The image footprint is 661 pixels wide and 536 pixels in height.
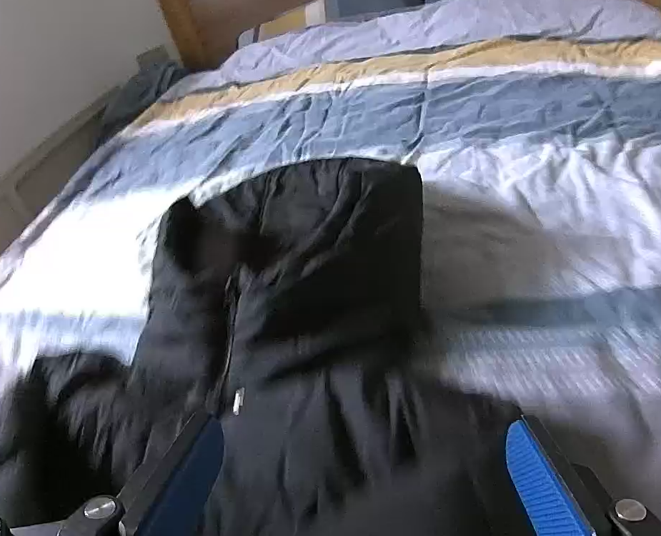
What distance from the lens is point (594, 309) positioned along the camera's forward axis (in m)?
0.33

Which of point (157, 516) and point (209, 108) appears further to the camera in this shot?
point (209, 108)

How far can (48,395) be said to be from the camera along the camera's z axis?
0.35 metres

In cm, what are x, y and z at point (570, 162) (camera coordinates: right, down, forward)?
(31.4, -14.7, 50.7)

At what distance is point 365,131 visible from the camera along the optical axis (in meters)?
0.73

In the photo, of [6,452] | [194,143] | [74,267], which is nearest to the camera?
[6,452]

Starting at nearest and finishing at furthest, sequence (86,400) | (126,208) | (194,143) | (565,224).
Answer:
(86,400), (565,224), (126,208), (194,143)

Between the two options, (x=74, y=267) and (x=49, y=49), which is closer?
(x=74, y=267)

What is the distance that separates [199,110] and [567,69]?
930mm

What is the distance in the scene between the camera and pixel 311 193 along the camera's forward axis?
0.50 metres

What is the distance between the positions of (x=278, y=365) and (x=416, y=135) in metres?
0.47

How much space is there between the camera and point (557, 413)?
274 millimetres

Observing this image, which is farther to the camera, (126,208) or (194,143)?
(194,143)

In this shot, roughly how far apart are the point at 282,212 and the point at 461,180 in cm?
22.9

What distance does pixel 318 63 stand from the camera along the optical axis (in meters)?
1.17

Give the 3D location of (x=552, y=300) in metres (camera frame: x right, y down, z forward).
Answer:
(0.197, 0.027, 0.353)

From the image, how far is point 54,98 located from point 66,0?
0.48 m

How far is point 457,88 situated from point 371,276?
0.61 metres

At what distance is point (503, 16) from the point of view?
3.270 feet

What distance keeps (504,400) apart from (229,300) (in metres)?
0.25

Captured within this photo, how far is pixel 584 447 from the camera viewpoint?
0.25 meters

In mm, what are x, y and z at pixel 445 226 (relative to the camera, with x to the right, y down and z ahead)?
(126, -47, 472)

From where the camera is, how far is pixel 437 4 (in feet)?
3.50
